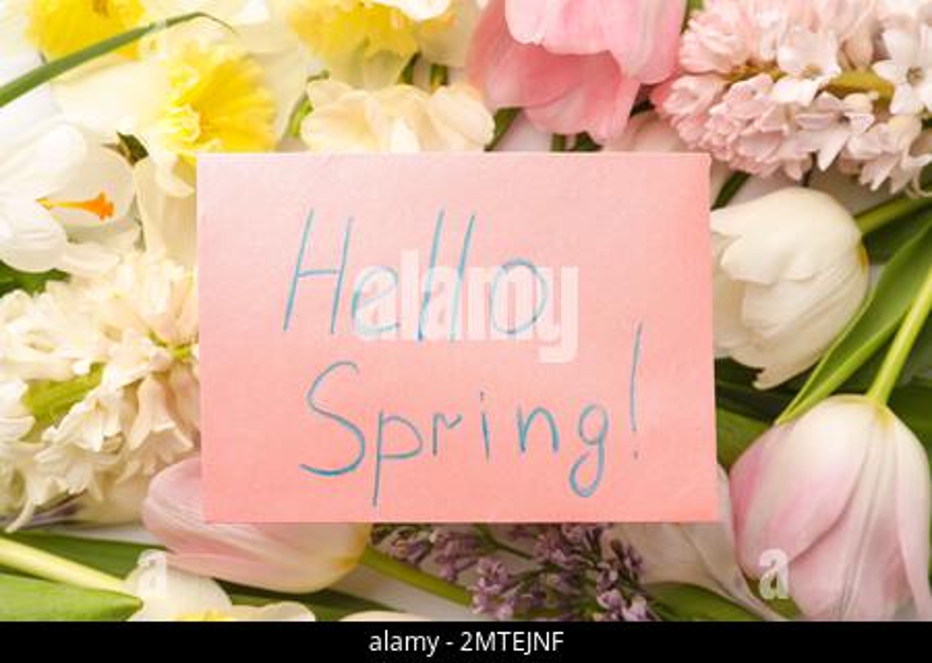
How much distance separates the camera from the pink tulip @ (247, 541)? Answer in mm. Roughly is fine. It's roughly 471 millimetres from the lens.
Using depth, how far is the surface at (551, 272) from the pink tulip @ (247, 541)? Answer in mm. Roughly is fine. Looks like 120 millimetres.
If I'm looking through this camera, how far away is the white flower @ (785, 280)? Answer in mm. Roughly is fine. 447 millimetres, roughly.
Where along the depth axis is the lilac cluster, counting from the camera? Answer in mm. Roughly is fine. It's 490 millimetres away.
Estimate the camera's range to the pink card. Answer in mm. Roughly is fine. Roughly 448 millimetres from the viewpoint.
